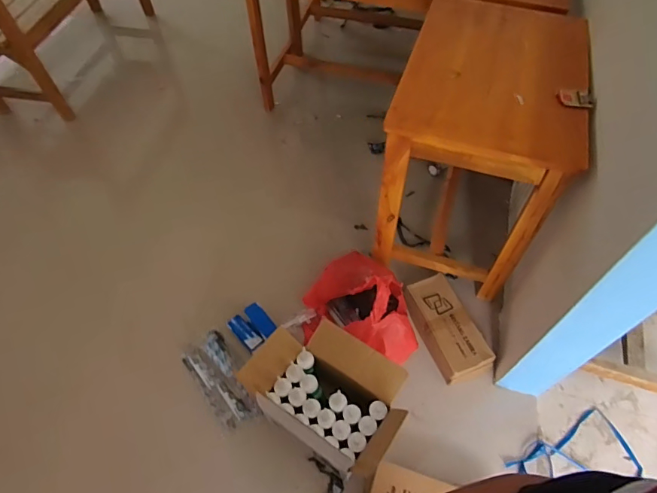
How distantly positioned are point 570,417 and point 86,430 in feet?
5.12

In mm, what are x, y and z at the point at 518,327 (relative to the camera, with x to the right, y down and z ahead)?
(614, 259, 1382)

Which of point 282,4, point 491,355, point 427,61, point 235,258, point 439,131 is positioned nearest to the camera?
point 439,131

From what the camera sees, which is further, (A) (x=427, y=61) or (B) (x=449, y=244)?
(B) (x=449, y=244)

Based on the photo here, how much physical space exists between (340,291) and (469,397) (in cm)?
55.6

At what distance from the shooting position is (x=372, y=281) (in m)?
1.36

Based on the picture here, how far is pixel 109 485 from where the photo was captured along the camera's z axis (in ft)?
4.57

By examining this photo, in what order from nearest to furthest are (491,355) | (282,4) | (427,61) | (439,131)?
(439,131) < (427,61) < (491,355) < (282,4)

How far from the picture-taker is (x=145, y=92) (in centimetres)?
249.7

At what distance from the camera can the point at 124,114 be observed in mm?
2387

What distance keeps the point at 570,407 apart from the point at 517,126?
0.96 meters

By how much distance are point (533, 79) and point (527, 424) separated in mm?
1066

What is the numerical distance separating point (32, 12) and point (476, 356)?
2350 mm

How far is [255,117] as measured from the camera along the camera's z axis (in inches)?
93.13

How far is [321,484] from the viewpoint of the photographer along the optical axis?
128.6 cm

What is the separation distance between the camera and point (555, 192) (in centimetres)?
110.0

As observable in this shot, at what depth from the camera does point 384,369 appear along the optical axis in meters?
1.23

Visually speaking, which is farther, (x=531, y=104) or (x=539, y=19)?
(x=539, y=19)

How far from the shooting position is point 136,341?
1.49 meters

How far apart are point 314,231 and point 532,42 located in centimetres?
98.2

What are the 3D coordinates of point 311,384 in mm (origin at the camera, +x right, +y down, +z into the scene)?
(-47, 388, 1237)

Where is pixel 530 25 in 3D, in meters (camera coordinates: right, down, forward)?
(0.633, -0.691, 1.341)

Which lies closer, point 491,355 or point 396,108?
point 396,108
